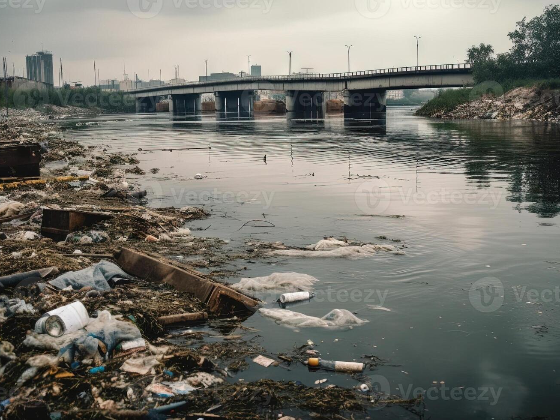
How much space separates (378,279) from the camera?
7380 mm

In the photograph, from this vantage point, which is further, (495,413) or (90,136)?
(90,136)

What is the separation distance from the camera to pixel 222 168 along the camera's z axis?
67.7 ft

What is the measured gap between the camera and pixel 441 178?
56.0ft

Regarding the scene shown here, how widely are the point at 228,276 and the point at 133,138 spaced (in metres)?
34.4

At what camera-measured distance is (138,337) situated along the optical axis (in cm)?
530

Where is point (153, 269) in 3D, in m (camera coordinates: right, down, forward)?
(-1.65, 0.78, 7.33)

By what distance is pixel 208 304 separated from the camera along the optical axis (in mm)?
6431

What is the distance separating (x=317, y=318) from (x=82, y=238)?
15.6 feet

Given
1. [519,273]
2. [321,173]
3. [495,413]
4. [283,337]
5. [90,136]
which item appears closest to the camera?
[495,413]

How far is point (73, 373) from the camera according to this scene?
467 centimetres

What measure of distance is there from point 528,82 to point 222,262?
67933mm

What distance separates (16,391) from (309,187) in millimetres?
11846

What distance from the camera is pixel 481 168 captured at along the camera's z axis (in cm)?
1924

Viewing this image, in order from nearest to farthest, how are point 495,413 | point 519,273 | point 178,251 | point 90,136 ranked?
point 495,413 < point 519,273 < point 178,251 < point 90,136

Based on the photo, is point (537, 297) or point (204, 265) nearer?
point (537, 297)

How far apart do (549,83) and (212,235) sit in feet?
206

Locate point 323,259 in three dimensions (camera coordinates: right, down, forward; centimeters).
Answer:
(65, 74, 841)

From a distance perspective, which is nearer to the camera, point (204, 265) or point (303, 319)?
point (303, 319)

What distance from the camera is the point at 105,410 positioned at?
423 cm

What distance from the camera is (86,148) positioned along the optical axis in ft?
95.4

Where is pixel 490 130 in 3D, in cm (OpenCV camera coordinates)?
(1566, -592, 4140)

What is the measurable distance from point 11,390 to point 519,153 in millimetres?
23336
